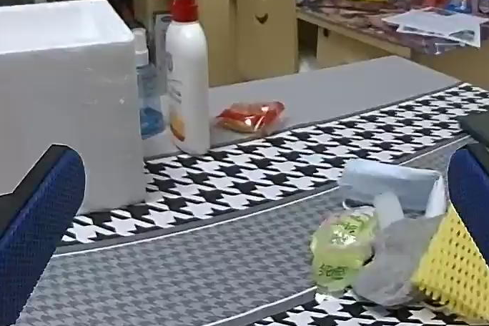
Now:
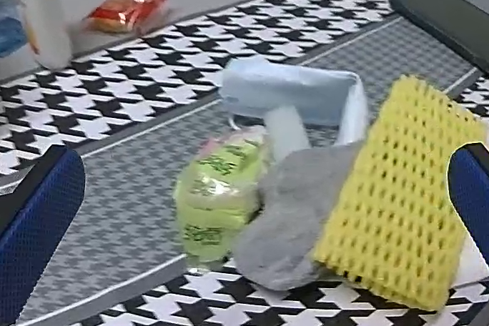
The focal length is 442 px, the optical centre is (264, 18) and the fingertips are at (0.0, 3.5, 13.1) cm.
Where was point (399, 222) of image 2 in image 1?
[466, 262]
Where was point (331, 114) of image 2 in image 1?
[419, 201]
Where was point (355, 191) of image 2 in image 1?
[440, 241]
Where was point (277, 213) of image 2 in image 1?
[384, 258]
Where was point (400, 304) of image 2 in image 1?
[462, 321]
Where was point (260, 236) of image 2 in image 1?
[373, 272]
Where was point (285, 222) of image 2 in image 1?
[390, 264]
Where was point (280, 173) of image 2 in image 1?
[386, 234]
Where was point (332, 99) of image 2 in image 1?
[421, 190]
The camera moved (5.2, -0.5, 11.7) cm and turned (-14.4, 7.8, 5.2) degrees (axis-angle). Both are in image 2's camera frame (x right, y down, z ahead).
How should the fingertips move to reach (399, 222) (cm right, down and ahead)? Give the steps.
Match in image 1: (466, 262)
Lens distortion: too large to triangulate
Estimated depth ~ 17.5 cm
Right of the camera ~ 6.0 cm
Down from the camera ~ 9.1 cm
Offset = (right, down, depth) - fingertips = (6.0, 9.1, 17.5) - (0.0, 3.5, 13.1) = (6.0, 5.6, 4.4) cm
Between the fingers? no
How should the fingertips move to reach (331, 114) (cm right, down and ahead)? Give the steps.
Match in image 1: (419, 201)
Lens distortion: too large to triangulate
Estimated depth ~ 27.8 cm
Right of the camera = (x - centre x) * depth / focal length = (331 - 264) * 27.8 / 442 = 4.2 cm
Down from the camera = (y - centre y) * depth / focal length = (114 - 18) * 27.8 / 442 = 6.0 cm
Offset = (right, down, depth) - fingertips = (4.2, 6.0, 27.8) - (0.0, 3.5, 13.1) = (4.2, 2.5, 14.7) cm
Between the fingers? no
